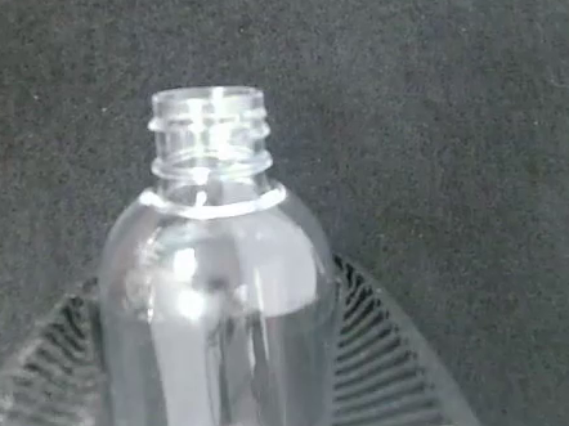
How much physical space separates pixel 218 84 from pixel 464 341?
10.2 cm

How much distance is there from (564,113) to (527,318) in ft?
0.208

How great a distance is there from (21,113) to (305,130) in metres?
0.080

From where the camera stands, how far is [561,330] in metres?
0.173

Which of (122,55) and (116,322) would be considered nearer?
(116,322)

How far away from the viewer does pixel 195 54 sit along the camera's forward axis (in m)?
0.169

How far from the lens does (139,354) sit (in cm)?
11.6

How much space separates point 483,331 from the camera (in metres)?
0.170

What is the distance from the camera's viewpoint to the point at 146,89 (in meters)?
0.165

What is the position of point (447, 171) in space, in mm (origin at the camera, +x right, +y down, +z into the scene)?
(48, -12, 175)

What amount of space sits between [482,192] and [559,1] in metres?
0.069

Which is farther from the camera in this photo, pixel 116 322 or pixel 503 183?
pixel 503 183

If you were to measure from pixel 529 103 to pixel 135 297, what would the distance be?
13.3 centimetres

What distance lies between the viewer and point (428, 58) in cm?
18.0

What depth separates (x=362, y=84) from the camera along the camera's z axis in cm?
17.5

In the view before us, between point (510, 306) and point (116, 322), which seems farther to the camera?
point (510, 306)

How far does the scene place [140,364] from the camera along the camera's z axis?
0.116 m

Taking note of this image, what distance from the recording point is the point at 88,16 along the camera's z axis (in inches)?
6.50

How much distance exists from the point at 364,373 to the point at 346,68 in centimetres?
10.1

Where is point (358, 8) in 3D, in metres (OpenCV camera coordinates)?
(0.023, -0.063, 0.180)

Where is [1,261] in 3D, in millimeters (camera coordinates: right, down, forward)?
(-76, 13, 155)
